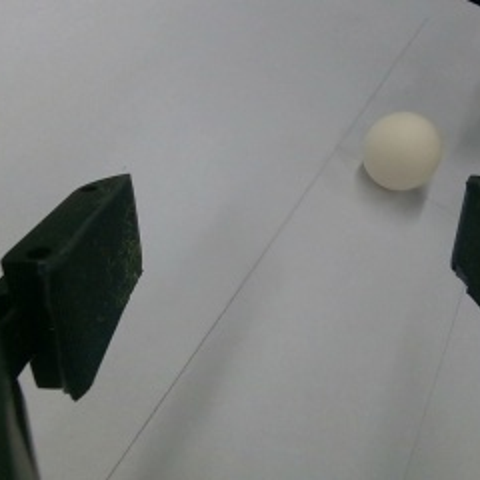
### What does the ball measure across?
3.8 cm

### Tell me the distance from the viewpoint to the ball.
21.1 cm

